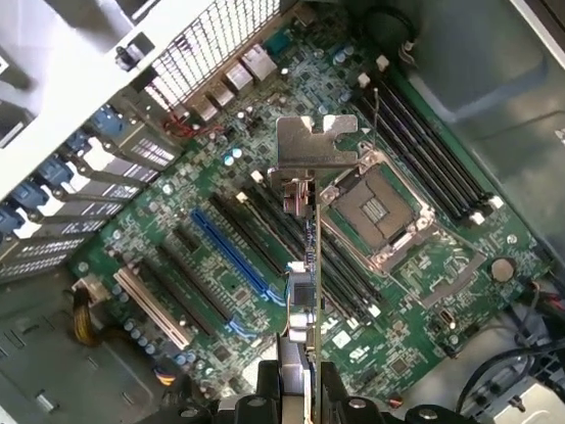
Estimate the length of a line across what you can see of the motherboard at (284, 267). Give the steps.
Real size ≈ 30.5 cm
Edges: (178, 366), (442, 123)
Size in the image = √((442 − 178)² + (366 − 123)²) = 359 px
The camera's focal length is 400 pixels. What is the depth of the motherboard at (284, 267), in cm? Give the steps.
Depth = focal length × real size ÷ size in the image = 400 × 30.5 ÷ 359 = 34.0 cm
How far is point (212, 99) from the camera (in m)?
0.321
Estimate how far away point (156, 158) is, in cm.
29.5
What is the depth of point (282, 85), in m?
0.334
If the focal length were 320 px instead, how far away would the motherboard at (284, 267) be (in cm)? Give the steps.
Depth = focal length × real size ÷ size in the image = 320 × 30.5 ÷ 359 = 27.2 cm
